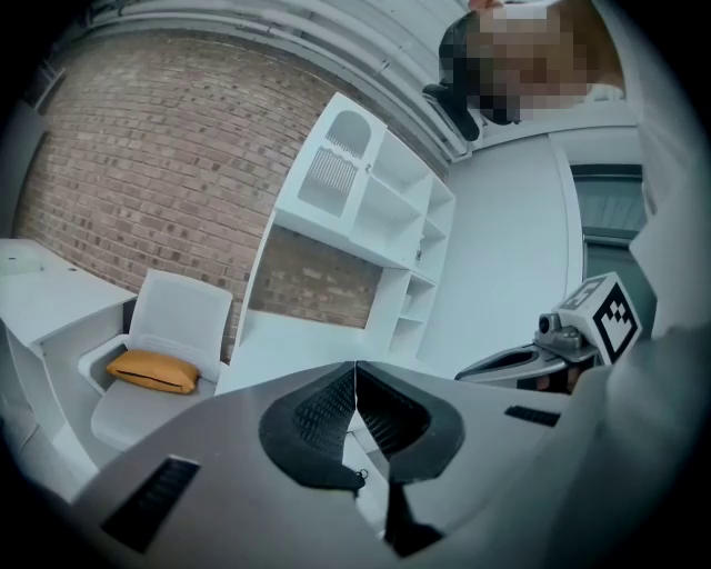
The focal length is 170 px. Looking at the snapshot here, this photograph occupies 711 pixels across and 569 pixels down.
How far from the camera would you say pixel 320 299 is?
0.96m

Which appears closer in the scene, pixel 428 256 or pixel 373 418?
pixel 373 418

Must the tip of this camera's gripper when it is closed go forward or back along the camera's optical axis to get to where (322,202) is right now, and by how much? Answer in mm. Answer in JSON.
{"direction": "forward", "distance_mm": 476}

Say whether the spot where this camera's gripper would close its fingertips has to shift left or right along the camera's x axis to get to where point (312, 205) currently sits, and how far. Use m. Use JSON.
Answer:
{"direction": "left", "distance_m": 0.157}

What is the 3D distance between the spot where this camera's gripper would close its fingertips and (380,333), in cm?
85.3

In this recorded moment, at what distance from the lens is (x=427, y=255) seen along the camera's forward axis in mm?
1055

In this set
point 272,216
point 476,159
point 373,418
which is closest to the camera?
point 373,418

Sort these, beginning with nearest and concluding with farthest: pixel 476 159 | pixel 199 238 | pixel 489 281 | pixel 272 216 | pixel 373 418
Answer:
pixel 373 418
pixel 272 216
pixel 199 238
pixel 489 281
pixel 476 159

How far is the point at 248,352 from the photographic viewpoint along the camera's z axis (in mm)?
498

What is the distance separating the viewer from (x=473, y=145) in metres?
0.99

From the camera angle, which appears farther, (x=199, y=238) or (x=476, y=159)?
(x=476, y=159)

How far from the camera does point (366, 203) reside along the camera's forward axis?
0.93 metres

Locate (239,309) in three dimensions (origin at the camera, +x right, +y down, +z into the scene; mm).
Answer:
(-572, 133, 744)

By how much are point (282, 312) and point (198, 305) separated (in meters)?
0.41

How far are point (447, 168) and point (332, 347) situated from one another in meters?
2.00

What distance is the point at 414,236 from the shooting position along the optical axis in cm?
88.7

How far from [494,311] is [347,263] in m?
1.00

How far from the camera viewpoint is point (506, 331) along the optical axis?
803 mm

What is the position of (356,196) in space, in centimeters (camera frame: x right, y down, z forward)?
(0.8, -34.7, 63.0)

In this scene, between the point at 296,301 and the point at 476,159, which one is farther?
the point at 476,159

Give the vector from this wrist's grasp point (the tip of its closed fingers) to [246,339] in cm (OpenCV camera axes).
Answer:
(-43.0, 16.9, 46.6)

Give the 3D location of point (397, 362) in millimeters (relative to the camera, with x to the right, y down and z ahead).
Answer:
(230, 427, 834)

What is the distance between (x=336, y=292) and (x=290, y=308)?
0.28 metres

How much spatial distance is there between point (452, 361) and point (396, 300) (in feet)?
2.15

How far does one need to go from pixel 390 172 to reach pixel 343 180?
542 mm

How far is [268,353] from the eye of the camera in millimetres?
544

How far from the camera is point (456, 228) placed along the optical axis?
4.188ft
